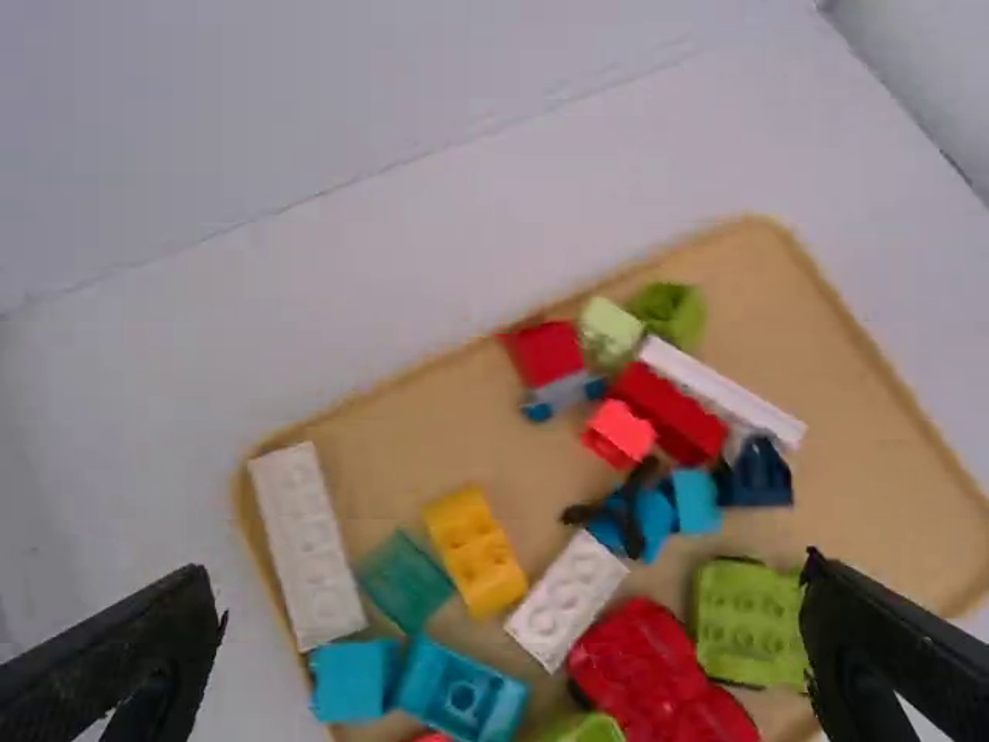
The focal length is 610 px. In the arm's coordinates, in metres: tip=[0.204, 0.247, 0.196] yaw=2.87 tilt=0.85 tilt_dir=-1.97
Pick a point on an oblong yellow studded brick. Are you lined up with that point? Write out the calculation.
Oblong yellow studded brick: at (476, 547)
Spot straight below the gripper: (447, 612)
Offset right in the picture ≈ 0.012 m
Offset up in the picture ≈ 0.030 m
Picture right, in the arm's axes = (cos(yaw), sin(yaw)) = (cos(2.87), sin(2.87)) = (-0.963, 0.268)
Picture up, in the arm's axes = (-sin(yaw), cos(yaw)) = (-0.268, -0.963)
Move = offset right × picture right + offset up × picture up = 0.012 × (-0.963, 0.268) + 0.030 × (-0.268, -0.963) = (-0.020, -0.026) m
Goal = tip + move = (0.204, 0.247) + (-0.020, -0.026) = (0.184, 0.221) m
Distance to move = √((-0.020)² + (-0.026)²) = 0.033 m
Lined up (within 0.02 m)? 0.033 ≥ 0.02, so no
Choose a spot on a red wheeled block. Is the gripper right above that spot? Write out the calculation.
Red wheeled block: at (655, 674)
Spot straight below the gripper: (447, 612)
Offset right in the picture ≈ 0.099 m
Offset up in the picture ≈ -0.027 m
Picture right, in the arm's axes = (cos(yaw), sin(yaw)) = (cos(2.87), sin(2.87)) = (-0.963, 0.268)
Picture up, in the arm's axes = (-sin(yaw), cos(yaw)) = (-0.268, -0.963)
Move = offset right × picture right + offset up × picture up = 0.099 × (-0.963, 0.268) + (-0.027) × (-0.268, -0.963) = (-0.088, 0.053) m
Goal = tip + move = (0.204, 0.247) + (-0.088, 0.053) = (0.116, 0.300) m
Distance to move = √((-0.088)² + 0.053²) = 0.103 m
Lined up (within 0.02 m)? 0.103 ≥ 0.02, so no
